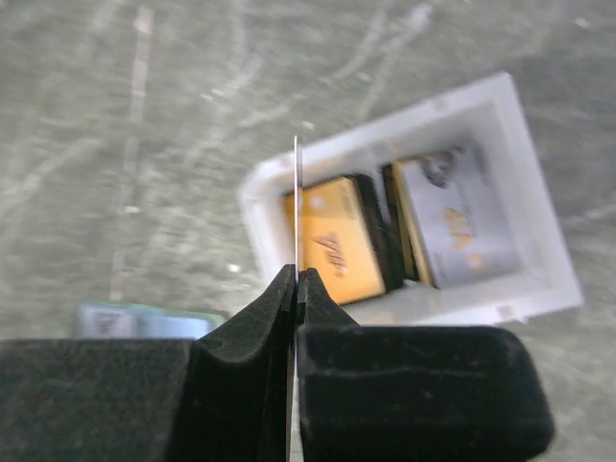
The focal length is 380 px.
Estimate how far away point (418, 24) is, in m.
0.27
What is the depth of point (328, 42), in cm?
28.6
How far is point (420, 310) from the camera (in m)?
0.23
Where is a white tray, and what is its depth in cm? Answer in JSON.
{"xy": [482, 111], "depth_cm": 20.0}
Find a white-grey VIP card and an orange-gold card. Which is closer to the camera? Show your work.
White-grey VIP card: at (460, 221), depth: about 24.6 cm
Orange-gold card: at (339, 249), depth: about 27.2 cm
Depths: 24.6 < 27.2
Closer to the camera: white-grey VIP card
